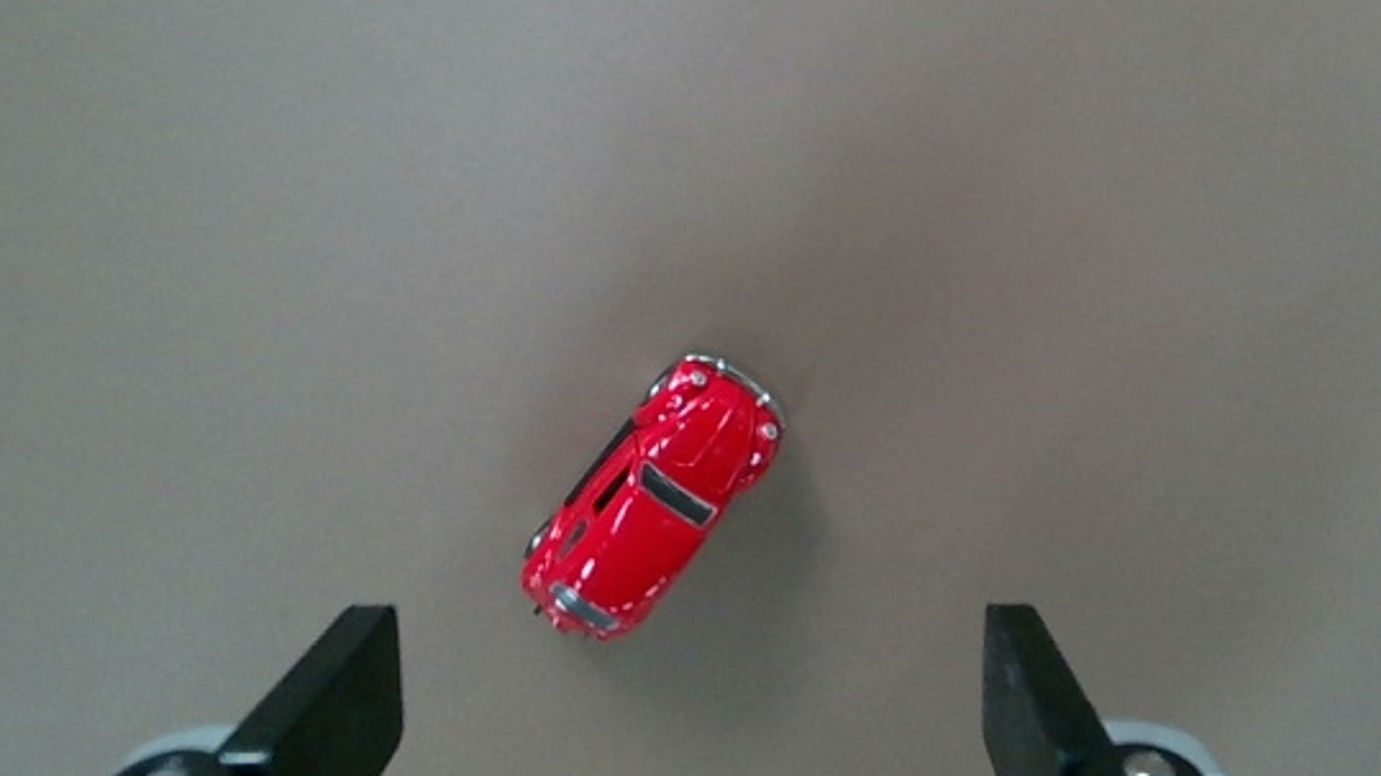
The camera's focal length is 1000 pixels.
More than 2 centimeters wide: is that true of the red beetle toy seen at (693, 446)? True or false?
true

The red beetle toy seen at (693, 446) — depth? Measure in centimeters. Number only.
32.3

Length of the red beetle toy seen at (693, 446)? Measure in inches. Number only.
4.1

